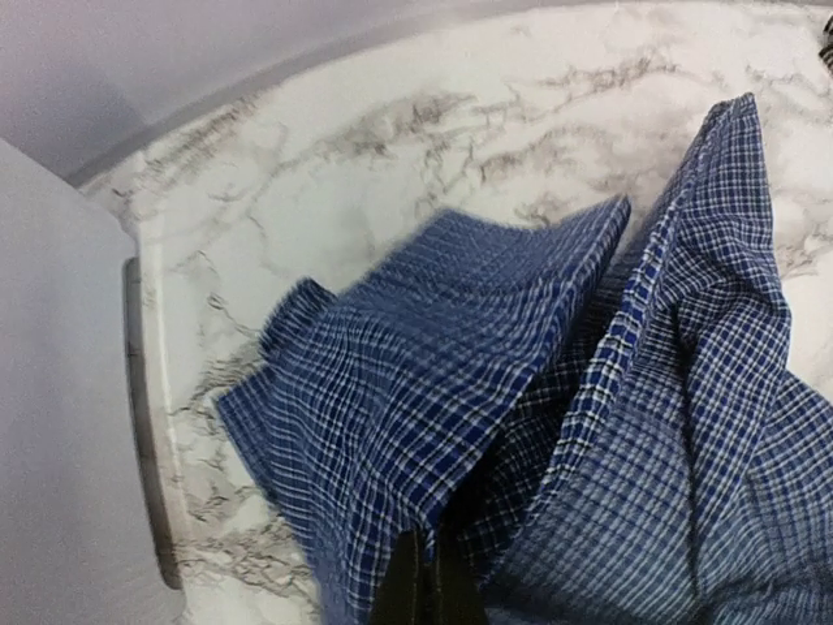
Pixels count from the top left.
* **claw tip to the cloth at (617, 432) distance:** 0.13m.
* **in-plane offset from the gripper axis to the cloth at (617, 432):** 0.09m right, 0.04m down.
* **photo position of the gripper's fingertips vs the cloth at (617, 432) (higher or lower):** Lower.
